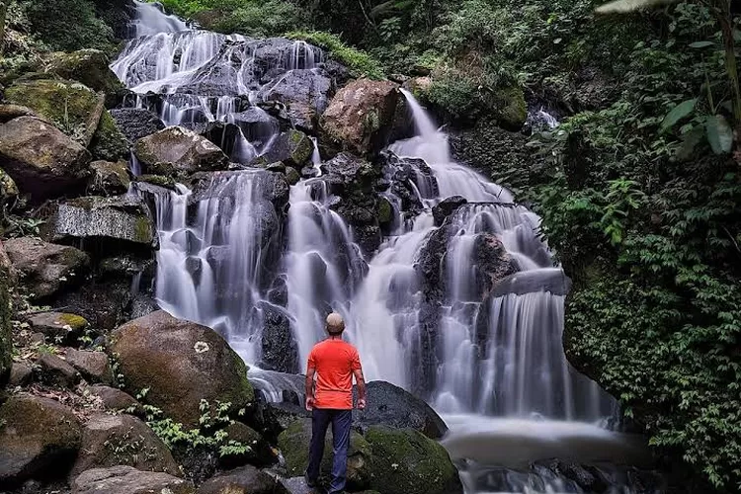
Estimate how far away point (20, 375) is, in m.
5.328
